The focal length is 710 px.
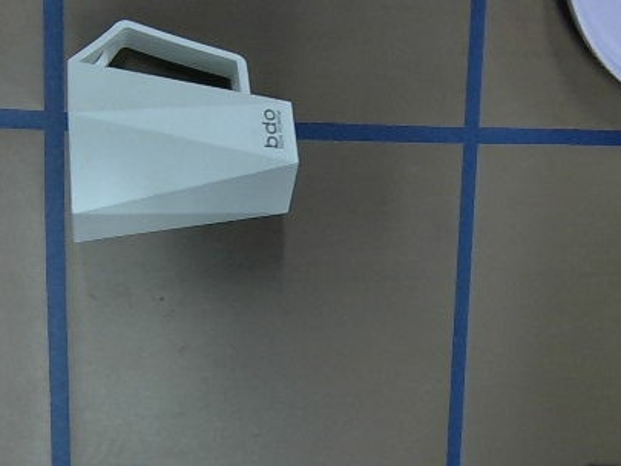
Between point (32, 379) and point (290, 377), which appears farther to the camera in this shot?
point (290, 377)

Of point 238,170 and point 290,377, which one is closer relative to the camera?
point 238,170

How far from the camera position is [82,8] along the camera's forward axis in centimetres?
36.6

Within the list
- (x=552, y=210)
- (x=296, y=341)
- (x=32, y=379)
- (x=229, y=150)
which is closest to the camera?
(x=229, y=150)

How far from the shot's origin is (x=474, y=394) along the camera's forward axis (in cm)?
46.0

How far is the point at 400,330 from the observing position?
44.0 cm

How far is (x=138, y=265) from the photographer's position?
0.39m

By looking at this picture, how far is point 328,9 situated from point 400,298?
0.578 feet

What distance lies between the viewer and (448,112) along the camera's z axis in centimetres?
42.5

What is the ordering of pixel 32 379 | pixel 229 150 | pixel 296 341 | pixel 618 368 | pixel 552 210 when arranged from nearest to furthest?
pixel 229 150 → pixel 32 379 → pixel 296 341 → pixel 552 210 → pixel 618 368

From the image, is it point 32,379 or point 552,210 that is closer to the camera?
point 32,379

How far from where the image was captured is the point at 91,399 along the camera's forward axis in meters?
0.40

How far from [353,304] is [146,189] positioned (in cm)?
16.3

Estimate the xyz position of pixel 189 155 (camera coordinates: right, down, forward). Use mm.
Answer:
(-55, -35, 321)

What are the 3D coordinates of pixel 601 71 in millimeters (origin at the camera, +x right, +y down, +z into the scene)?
(184, -102, 445)

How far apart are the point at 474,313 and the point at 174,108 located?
0.24m

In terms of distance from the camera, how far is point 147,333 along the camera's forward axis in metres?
0.40

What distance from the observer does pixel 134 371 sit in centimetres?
40.2

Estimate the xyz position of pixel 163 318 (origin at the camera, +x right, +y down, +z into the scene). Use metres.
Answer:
(-0.083, 0.048, 0.402)

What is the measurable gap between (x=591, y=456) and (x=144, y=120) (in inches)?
14.94

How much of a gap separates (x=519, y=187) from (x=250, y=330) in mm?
189

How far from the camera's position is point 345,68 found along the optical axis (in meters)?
0.41

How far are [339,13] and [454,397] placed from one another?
249mm
